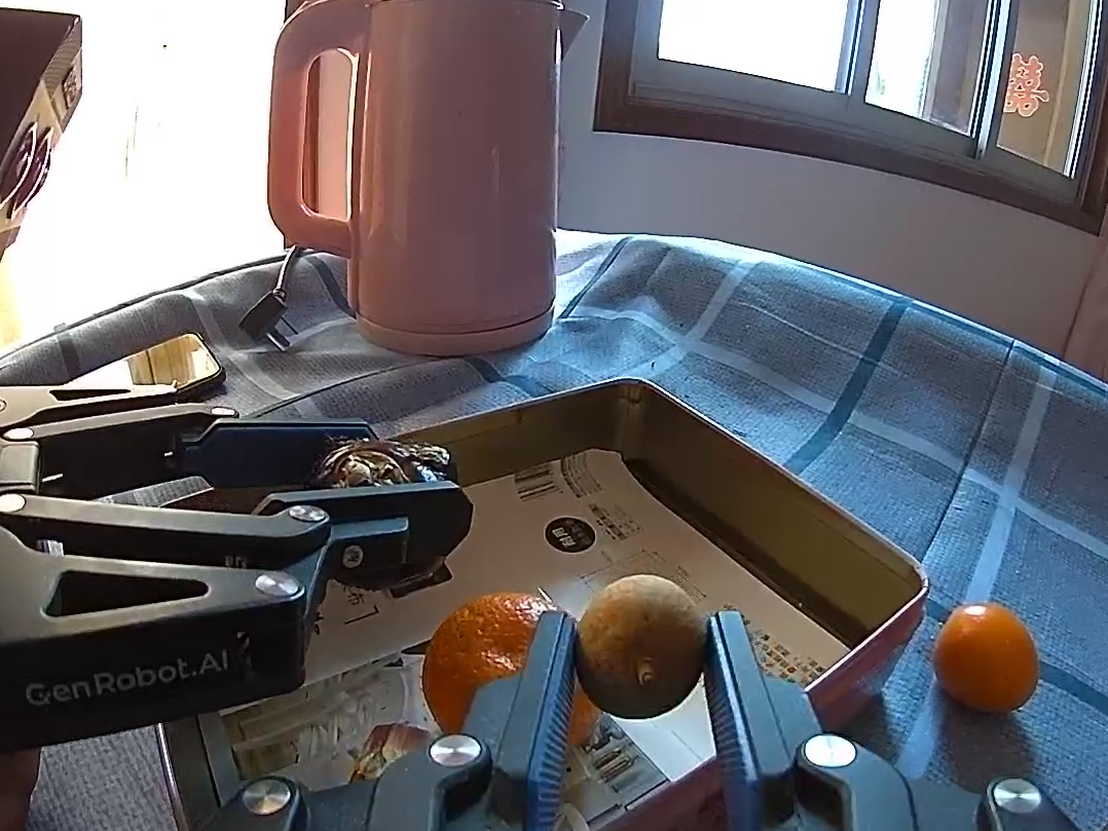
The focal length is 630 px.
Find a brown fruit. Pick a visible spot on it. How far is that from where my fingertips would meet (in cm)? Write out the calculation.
Where the fingertips would meet: pixel (638, 641), depth: about 12.9 cm
Brown fruit: pixel (640, 633), depth: about 11.1 cm
Forward = object depth - fingertip depth = 11.1 - 12.9 = -1.8 cm
Right of the fingertips: about 0.0 cm
Down from the fingertips: about -0.7 cm
Straight-line distance = sqrt(forward^2 + right^2 + down^2) = sqrt((-1.8)^2 + 0.0^2 + (-0.7)^2) = 1.9 cm
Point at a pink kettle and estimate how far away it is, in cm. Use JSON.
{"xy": [452, 184], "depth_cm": 33.3}
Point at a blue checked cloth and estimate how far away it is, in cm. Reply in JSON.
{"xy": [1035, 489], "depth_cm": 29.0}
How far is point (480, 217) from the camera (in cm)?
34.7
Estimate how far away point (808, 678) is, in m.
0.193
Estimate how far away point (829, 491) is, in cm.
28.3
